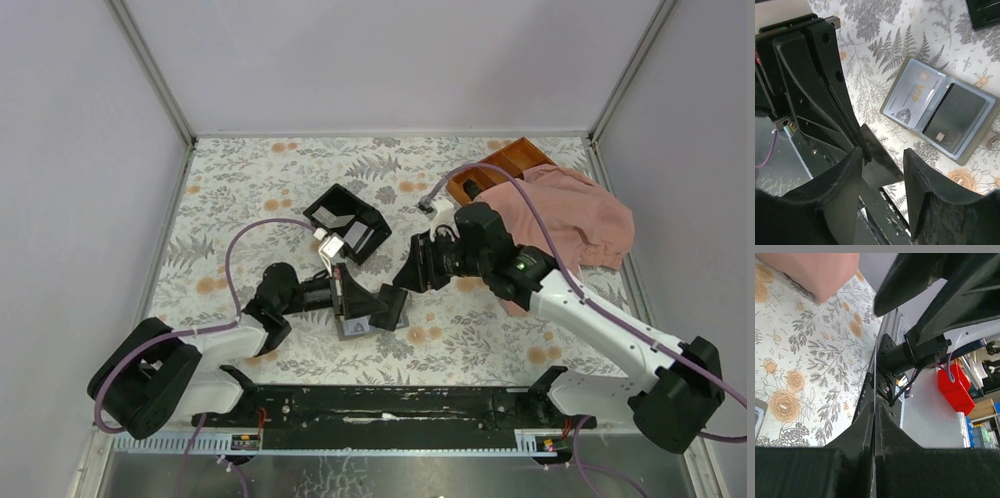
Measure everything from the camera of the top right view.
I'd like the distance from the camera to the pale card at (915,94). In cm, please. 33.3 centimetres
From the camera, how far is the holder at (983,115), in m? 0.287 metres
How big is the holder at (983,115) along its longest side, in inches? 6.6 inches
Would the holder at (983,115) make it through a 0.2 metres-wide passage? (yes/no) yes
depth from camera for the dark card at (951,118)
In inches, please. 12.1 inches
